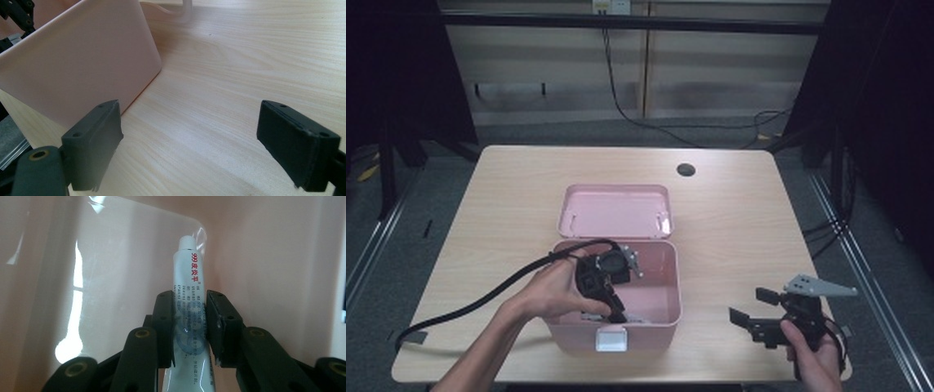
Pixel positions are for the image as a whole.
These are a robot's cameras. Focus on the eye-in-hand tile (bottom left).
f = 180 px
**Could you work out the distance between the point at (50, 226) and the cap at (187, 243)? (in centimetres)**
11.8 centimetres or so.

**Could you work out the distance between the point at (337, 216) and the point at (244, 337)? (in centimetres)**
5.8 centimetres or so.

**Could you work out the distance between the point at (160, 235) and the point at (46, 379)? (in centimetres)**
16.6 centimetres or so.

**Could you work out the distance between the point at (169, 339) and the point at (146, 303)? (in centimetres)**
9.8 centimetres or so.

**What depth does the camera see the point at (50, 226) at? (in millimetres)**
Roughly 146 millimetres from the viewpoint.

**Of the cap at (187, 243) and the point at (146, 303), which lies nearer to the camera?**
The cap at (187, 243) is closer.

